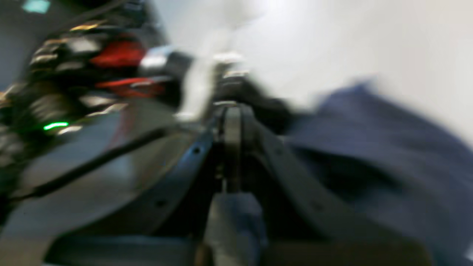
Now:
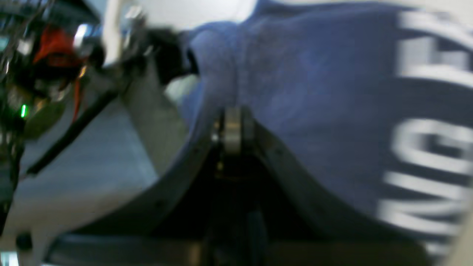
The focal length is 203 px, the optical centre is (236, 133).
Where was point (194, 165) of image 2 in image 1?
on the gripper
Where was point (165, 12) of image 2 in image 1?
[215, 27]
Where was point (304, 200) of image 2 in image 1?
on the gripper
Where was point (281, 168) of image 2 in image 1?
on the gripper
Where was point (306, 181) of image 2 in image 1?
on the gripper
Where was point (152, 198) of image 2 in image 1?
on the gripper
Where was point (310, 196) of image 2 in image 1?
on the gripper
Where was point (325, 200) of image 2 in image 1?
on the gripper
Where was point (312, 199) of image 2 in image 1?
on the gripper
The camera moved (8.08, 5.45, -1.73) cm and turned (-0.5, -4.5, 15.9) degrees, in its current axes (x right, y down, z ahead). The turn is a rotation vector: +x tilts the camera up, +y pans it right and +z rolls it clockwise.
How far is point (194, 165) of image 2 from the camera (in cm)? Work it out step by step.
Same point in image 1: it moves with the camera, so can't triangulate
Depth by eye ~ 7.5 cm
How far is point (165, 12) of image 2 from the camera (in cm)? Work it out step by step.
Same point in image 1: (215, 27)
Lens distortion: small
With the camera's turn undone = (215, 27) rotated by (0.5, 4.5, -15.9) degrees = (203, 33)
Parallax in x = 203 - 165 = 38 px
Pixels from centre = 203 - 236 = -33 px
Depth = (focal length * move right - pixels from centre * move ahead) / parallax = (203 * 8.08 - (-33) * (-1.73)) / 38 = (1640.24 - 57.09) / 38 = 1583.15 / 38 = 41.7 cm
